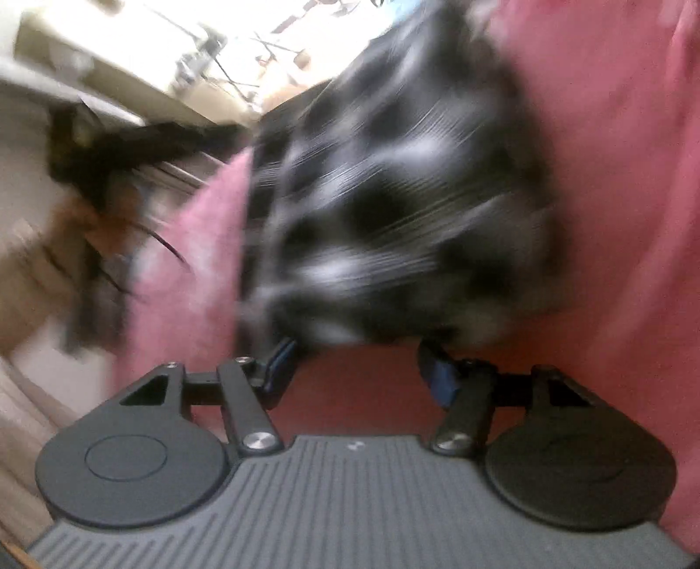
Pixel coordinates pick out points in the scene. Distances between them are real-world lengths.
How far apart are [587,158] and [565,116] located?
0.024m

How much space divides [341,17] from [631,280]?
6.449 feet

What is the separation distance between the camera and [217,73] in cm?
172.2

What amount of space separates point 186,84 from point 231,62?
2.250 ft

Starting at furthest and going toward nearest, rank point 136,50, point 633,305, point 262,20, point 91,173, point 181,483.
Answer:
point 262,20
point 136,50
point 91,173
point 633,305
point 181,483

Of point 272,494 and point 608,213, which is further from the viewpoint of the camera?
point 608,213

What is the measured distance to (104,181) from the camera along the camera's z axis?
17.6 centimetres

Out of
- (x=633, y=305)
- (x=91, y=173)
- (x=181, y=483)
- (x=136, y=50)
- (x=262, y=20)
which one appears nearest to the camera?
(x=181, y=483)

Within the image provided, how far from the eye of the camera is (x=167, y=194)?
1420 millimetres

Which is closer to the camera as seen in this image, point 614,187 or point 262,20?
point 614,187

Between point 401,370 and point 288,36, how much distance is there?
2727mm

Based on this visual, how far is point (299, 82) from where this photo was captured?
159.4 centimetres

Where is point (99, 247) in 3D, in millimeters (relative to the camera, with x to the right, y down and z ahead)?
(-201, -19, 201)

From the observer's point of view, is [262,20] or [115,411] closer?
[115,411]

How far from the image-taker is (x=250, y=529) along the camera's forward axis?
34mm

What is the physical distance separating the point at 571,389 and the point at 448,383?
35 mm

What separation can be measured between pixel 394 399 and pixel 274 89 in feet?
6.820

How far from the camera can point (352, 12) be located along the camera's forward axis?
1.398 m

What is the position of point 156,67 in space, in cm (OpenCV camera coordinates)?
(-111.7, -115.7, 133.0)

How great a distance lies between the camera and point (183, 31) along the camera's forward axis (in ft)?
5.169

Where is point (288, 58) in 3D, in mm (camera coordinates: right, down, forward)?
(-412, -1358, 1739)

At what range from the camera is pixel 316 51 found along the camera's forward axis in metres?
1.622

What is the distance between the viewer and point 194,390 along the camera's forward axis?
80 mm
